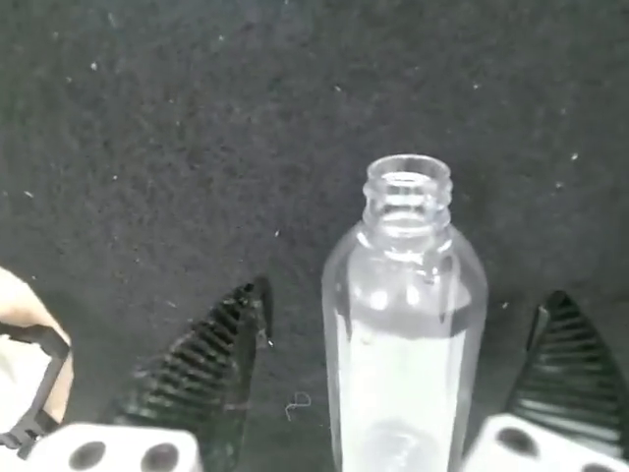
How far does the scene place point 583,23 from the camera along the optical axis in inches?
3.78

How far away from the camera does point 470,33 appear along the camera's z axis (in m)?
0.102

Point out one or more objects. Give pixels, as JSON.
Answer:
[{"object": "uncapped bottle", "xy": [404, 343]}]

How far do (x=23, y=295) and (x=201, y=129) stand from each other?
0.111m

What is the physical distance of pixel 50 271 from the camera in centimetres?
16.7

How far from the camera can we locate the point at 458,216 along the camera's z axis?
124 millimetres

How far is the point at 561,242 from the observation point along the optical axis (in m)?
0.122

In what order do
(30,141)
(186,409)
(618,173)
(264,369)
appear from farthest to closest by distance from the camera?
(264,369)
(30,141)
(618,173)
(186,409)

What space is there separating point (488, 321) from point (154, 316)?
4.61 inches

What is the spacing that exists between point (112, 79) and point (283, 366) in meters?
0.111

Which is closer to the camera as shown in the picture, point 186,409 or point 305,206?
point 186,409

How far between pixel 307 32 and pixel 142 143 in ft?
0.192

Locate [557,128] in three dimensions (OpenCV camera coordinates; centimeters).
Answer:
(6.0, -2.5, 10.8)

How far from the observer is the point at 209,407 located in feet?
0.292

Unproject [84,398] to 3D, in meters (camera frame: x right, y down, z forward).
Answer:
(-0.102, 0.077, 0.204)

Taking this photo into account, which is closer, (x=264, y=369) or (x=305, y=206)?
(x=305, y=206)

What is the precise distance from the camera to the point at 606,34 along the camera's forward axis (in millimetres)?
96

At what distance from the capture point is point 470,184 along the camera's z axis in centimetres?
11.9
